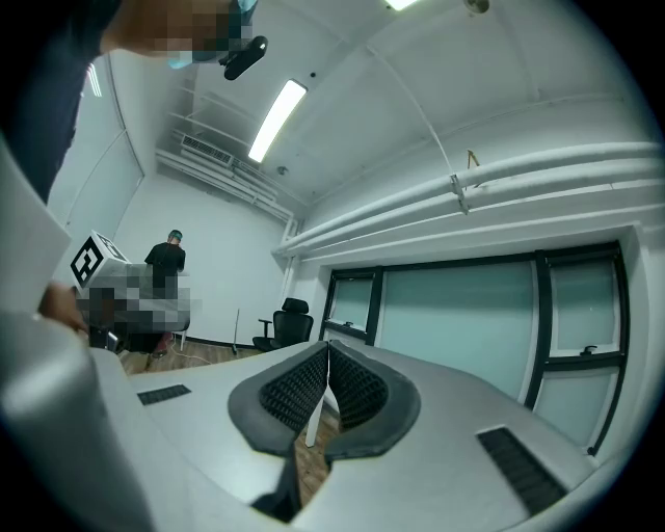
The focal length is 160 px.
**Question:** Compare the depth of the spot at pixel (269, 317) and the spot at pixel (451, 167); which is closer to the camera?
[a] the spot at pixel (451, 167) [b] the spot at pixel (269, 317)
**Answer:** a

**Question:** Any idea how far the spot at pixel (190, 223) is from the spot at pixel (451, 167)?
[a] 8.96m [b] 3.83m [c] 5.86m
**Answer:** b

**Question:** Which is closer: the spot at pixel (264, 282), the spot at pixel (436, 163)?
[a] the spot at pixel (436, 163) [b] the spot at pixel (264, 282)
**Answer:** a

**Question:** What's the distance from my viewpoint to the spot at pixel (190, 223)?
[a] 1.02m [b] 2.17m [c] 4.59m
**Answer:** b

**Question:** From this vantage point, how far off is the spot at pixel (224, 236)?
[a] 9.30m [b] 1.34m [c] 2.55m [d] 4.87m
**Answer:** c

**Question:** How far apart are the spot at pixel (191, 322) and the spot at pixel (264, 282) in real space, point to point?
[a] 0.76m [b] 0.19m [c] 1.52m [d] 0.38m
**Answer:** c

